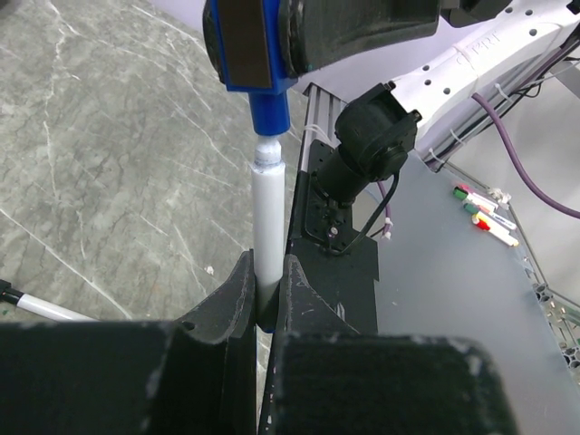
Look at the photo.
Which sits further from the lens, point (112, 177) or point (79, 48)? Answer in a sentence. Point (79, 48) is farther.
For this image, determine the depth of point (322, 237). Answer in a sentence. The camera is 41.7 centimeters from point (322, 237).
Which is closest to the camera between point (372, 130) and point (51, 189)? Answer in a sentence. The nearer one is point (51, 189).
Depth estimate for point (197, 391), please. Answer in a sentence. It's about 4.6 centimeters away.
